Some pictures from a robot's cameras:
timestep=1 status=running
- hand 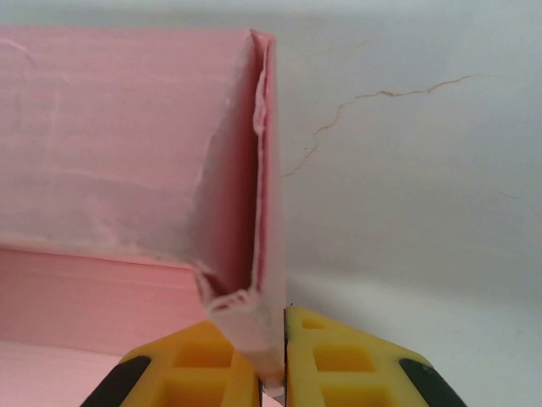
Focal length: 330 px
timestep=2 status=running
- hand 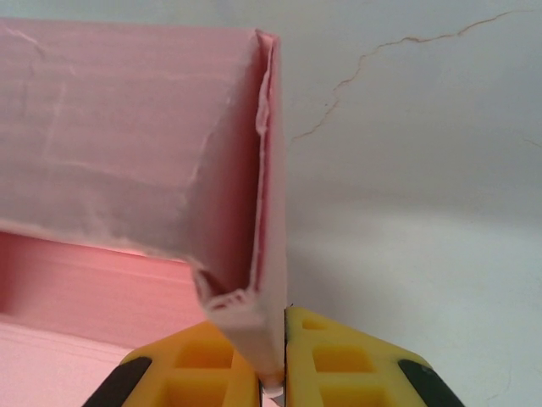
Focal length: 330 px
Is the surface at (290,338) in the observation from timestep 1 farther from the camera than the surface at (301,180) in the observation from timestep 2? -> no
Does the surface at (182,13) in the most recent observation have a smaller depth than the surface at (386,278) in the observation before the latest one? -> no
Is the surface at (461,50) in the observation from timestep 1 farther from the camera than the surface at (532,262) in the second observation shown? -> yes
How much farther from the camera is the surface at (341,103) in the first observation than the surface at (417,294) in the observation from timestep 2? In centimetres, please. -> 2.6 cm
